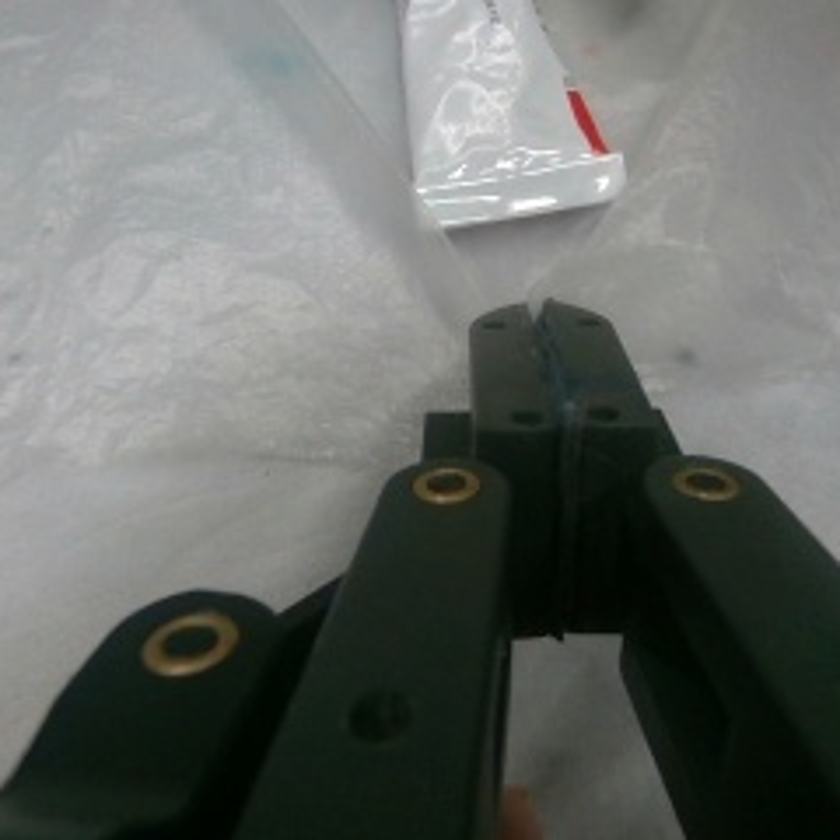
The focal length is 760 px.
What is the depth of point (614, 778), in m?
0.089
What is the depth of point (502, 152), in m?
0.121
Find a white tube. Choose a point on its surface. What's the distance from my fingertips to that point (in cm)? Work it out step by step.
Where the fingertips would meet: pixel (528, 388), depth ~ 10.8 cm
White tube: pixel (512, 159), depth ~ 12.0 cm
Ahead = object depth - fingertip depth = 12.0 - 10.8 = 1.2 cm
Right of the fingertips ~ -0.2 cm
Down from the fingertips ~ -3.7 cm
Total distance = sqrt(ahead**2 + right**2 + down**2) = sqrt(1.2**2 + (-0.2)**2 + (-3.7)**2) = 3.9 cm
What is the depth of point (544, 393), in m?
0.087
